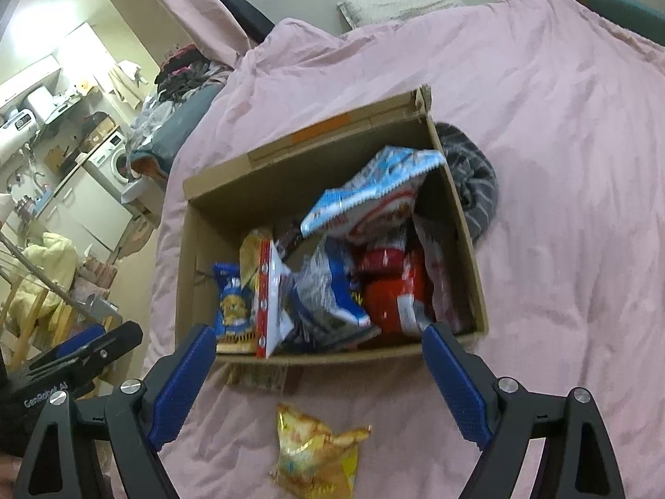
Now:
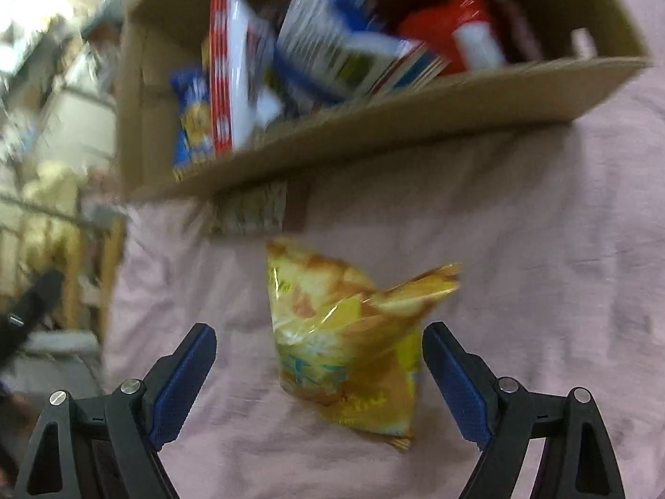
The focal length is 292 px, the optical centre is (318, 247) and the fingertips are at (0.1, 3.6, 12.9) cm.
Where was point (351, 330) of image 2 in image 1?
[319, 450]
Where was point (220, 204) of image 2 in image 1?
[240, 366]
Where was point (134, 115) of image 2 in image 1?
[188, 293]
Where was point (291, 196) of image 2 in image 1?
[290, 373]
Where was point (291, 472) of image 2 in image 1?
out of view
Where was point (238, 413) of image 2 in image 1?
[236, 498]
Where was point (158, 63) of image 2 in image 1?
[206, 253]
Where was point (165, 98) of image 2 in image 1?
[209, 279]
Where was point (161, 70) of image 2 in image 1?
[208, 259]
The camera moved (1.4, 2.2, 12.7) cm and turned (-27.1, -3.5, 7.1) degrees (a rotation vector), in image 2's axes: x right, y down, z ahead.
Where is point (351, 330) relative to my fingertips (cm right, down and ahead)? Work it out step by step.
Match in image 1: (319, 450)
Lens distortion: too large to triangulate
Estimated depth ≈ 9.6 cm
Right of the camera = (x - centre x) · depth / focal length = (351 - 318) · 9.6 / 292 = 1.1 cm
Down from the camera = (y - centre y) · depth / focal length = (330 - 247) · 9.6 / 292 = 2.7 cm
Offset = (right, down, depth) - fingertips = (1.1, 2.7, 9.6) - (0.1, 3.6, 12.9) = (1.0, -0.9, -3.3) cm
Would the fingertips close on that exact spot? maybe
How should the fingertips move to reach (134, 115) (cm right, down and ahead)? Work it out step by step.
Match in image 1: (188, 293)
Lens distortion: too large to triangulate
Estimated depth ≈ 17.3 cm
Right of the camera ≈ -14.1 cm
Down from the camera ≈ -10.1 cm
Offset = (right, down, depth) - fingertips = (-14.1, -10.1, 17.3) - (0.1, 3.6, 12.9) = (-14.2, -13.7, 4.4) cm
Would the fingertips close on that exact spot? no
